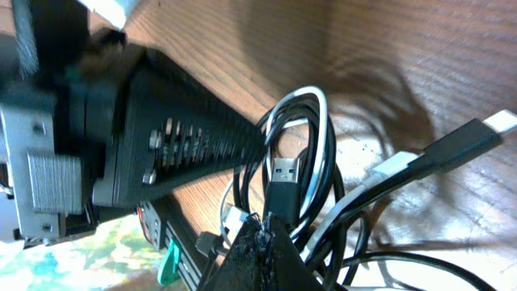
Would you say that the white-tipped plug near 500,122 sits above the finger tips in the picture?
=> yes
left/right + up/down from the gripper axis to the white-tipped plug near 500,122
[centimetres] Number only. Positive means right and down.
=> (9.5, -3.7)
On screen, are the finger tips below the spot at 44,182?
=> yes
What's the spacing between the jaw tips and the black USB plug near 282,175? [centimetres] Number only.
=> 3.3
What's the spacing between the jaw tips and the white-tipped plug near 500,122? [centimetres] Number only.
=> 10.5
